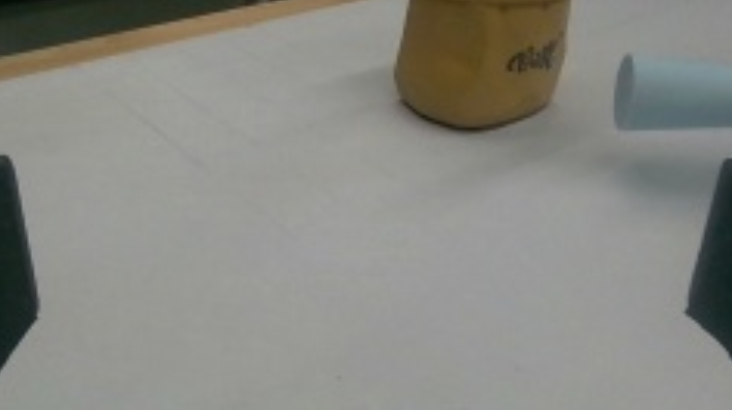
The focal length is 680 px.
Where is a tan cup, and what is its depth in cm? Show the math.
Position in the image: (482, 54)
Edge pixels: (409, 12), (567, 43)
Apparent span = √((567 - 409)² + (43 - 12)²) = 161 px
Actual span ≈ 7.7 cm
Distance from the camera = focal length × actual span / apparent span = 680 × 7.7 / 161 = 32.5 cm
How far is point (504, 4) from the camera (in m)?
0.29
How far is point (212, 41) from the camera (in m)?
0.43
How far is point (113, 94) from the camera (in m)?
0.36
